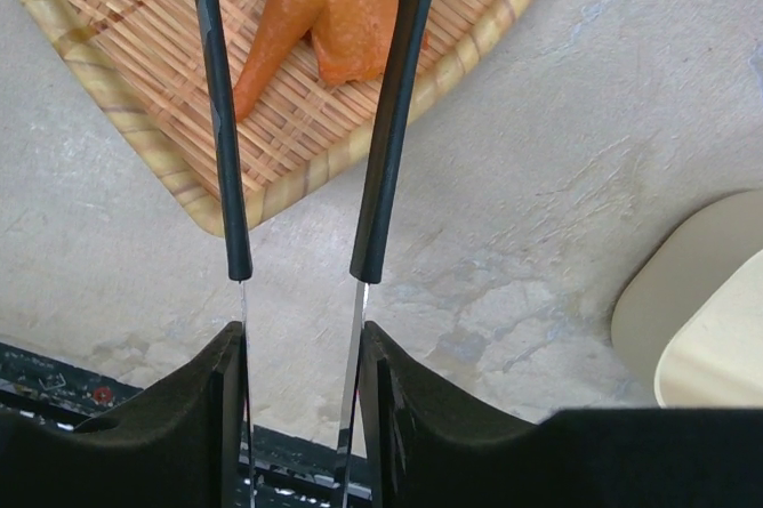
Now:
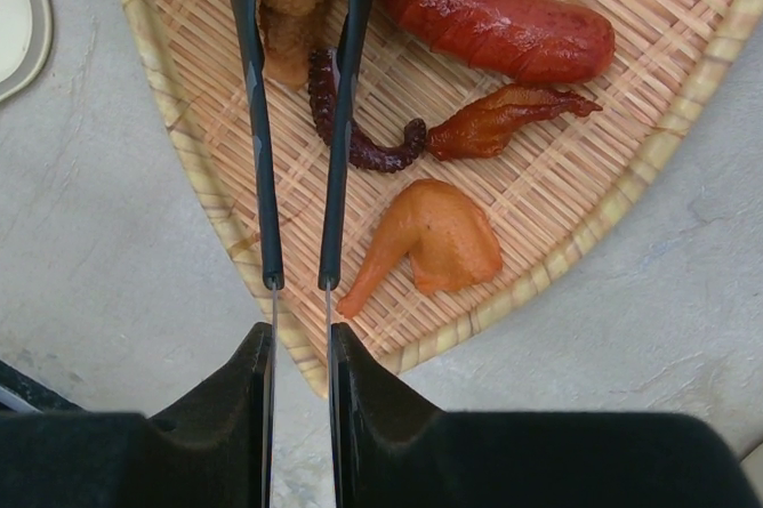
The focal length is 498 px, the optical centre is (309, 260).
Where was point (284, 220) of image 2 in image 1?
[134, 5]
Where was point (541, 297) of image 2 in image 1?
[464, 88]
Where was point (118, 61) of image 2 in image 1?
out of view
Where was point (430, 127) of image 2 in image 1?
out of view
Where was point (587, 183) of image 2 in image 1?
out of view
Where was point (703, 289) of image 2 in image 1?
[634, 60]
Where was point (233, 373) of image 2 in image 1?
on the gripper
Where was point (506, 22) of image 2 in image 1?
out of view
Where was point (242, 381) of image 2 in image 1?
on the gripper
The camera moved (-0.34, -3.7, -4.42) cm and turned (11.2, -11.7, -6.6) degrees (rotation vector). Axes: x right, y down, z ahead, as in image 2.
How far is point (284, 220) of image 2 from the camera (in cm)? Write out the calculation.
Match in image 1: (134, 5)
Lens distortion: small
Corrected for the turn = (134, 5) rotated by (-11.2, 11.7, 6.6) degrees = (272, 115)
Parallax in y = 115 − 220 = -105 px
Pixels from centre = 115 − 260 = -145 px
Depth = (focal length × move down − pixels from centre × move ahead) ÷ parallax = (498 × (-3.7) − (-145) × (-4.42)) ÷ (-105) = (-1842.6 − 640.9) ÷ (-105) = -2483.5 ÷ (-105) = 23.7 cm
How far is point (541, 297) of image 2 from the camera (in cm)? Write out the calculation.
Match in image 1: (464, 88)
Lens distortion: small
Corrected for the turn = (464, 88) rotated by (-11.2, 11.7, 6.6) degrees = (589, 206)
Parallax in y = 206 − 297 = -91 px
Pixels from centre = 206 − 260 = -54 px
Depth = (focal length × move down − pixels from centre × move ahead) ÷ parallax = (498 × (-3.7) − (-54) × (-4.42)) ÷ (-91) = (-1842.6 − 238.68) ÷ (-91) = -2081.28 ÷ (-91) = 22.9 cm
